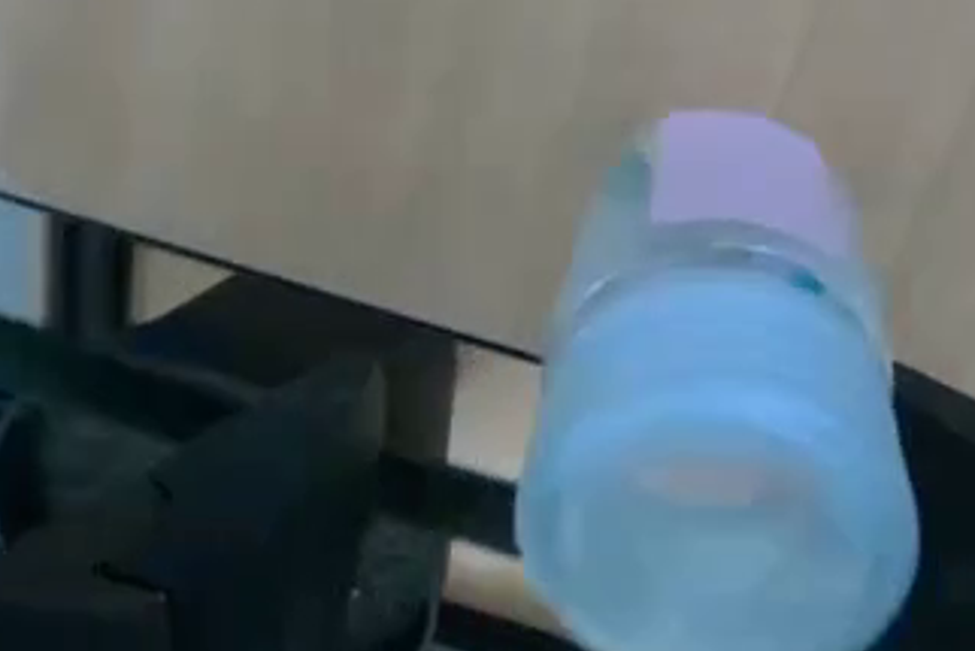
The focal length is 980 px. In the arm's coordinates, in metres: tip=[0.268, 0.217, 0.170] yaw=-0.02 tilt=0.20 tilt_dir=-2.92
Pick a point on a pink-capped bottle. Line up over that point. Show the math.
Pink-capped bottle: at (722, 410)
Spot straight below the gripper: (622, 407)
Gap right in the picture ~ 0.011 m
Gap up in the picture ~ 0.023 m
Picture right, in the arm's axes = (cos(yaw), sin(yaw)) = (cos(-0.02), sin(-0.02)) = (1.000, -0.020)
Picture up, in the arm's axes = (-sin(yaw), cos(yaw)) = (0.020, 1.000)
Move = gap right * picture right + gap up * picture up = 0.011 * (1.000, -0.020) + 0.023 * (0.020, 1.000) = (0.011, 0.023) m
Target = tip + move = (0.268, 0.217) + (0.011, 0.023) = (0.279, 0.240) m
Distance to move = sqrt(0.011**2 + 0.023**2) = 0.025 m
Already lined up (within 0.02 m)? 0.025 >= 0.02, so no
